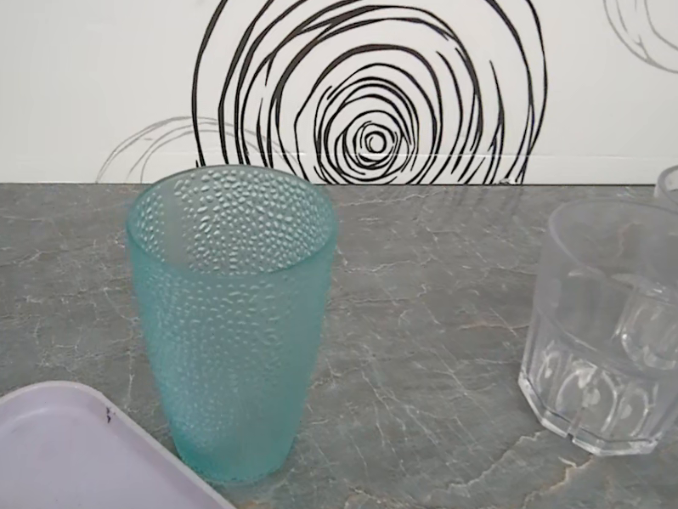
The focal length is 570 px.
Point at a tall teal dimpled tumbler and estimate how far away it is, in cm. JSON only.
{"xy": [231, 230], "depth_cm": 25.3}
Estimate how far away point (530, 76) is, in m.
0.502
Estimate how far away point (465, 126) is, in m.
0.520
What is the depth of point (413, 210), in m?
0.456
